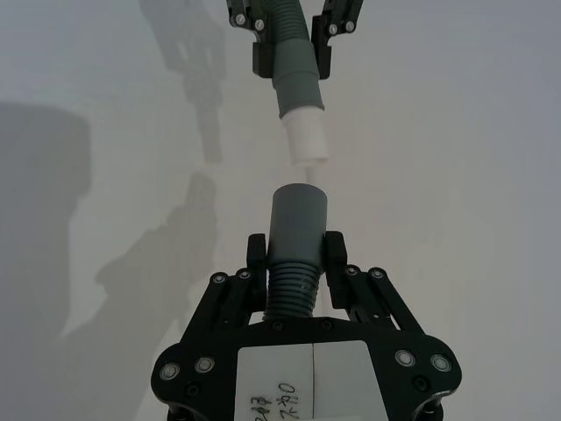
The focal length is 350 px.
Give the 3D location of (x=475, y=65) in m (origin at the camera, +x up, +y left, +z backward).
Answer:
(0.173, -0.230, -0.406)

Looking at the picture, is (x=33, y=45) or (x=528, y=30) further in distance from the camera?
(x=528, y=30)

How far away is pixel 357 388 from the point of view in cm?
9.7

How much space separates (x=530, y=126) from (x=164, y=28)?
16.13 inches

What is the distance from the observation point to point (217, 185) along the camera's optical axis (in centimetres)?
26.2

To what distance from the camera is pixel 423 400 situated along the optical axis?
95 millimetres

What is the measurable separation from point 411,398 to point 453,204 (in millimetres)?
370

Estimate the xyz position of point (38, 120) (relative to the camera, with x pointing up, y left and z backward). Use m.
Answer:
(0.047, 0.126, -0.176)

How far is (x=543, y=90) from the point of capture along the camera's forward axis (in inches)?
15.72

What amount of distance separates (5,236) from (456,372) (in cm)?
19.5

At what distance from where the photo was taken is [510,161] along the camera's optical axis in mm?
404

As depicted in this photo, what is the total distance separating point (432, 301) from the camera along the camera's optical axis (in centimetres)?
42.3

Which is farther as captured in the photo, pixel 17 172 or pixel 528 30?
pixel 528 30

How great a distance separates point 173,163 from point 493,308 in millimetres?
405

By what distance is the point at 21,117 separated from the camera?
0.560 feet

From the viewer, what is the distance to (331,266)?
0.158 metres

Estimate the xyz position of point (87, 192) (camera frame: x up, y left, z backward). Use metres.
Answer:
(0.010, 0.108, -0.189)

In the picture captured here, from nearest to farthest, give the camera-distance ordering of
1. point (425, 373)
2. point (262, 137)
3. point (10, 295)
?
point (425, 373) < point (10, 295) < point (262, 137)

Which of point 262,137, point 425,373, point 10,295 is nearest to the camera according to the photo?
point 425,373

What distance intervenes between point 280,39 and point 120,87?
0.108m

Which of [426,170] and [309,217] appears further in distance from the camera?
[426,170]

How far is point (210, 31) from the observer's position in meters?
0.288

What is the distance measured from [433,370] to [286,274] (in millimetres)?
73
